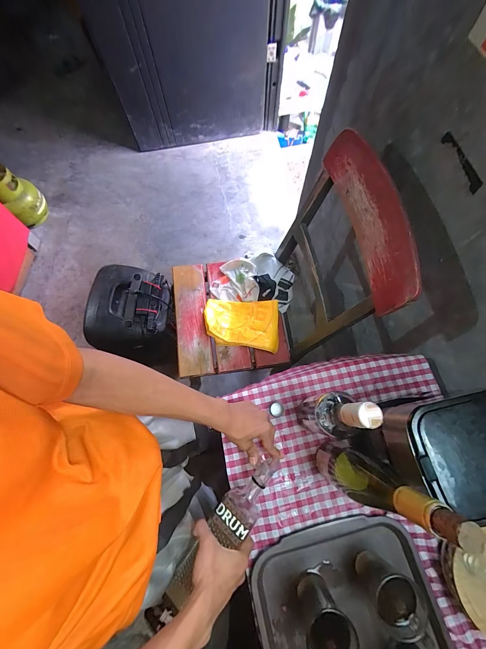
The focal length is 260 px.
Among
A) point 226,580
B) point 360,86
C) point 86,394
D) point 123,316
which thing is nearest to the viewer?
point 86,394

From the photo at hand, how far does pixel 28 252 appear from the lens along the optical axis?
1.417 meters

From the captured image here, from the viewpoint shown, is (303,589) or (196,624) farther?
(303,589)

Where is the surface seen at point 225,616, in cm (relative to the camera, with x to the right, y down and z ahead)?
(-6.6, 112.2, 102.2)

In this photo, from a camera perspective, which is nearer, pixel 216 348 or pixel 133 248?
pixel 216 348

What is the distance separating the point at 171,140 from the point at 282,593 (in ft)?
6.634

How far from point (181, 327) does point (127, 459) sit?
58.3 cm

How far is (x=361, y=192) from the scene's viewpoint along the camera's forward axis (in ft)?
1.821

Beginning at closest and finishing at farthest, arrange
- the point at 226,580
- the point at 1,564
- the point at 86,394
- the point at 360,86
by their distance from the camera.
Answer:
the point at 1,564 → the point at 86,394 → the point at 226,580 → the point at 360,86

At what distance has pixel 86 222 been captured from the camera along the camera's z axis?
1.524m

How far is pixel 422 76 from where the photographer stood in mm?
466

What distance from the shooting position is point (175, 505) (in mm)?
417

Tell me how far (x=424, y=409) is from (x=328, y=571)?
37.9cm

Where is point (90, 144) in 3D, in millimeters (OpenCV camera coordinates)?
(-1023, -1206, 1767)

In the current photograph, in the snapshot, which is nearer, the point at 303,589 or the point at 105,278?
the point at 303,589

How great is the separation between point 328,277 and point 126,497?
3.190ft

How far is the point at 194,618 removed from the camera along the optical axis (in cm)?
33.6

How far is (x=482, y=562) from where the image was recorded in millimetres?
425

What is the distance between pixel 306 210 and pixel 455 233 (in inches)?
14.36

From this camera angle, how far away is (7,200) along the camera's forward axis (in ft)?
4.496

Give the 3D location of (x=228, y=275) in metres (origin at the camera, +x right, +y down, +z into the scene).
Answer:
(-0.053, -0.174, 0.942)

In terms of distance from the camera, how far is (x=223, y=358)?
0.872 m

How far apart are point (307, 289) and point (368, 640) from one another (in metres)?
1.152
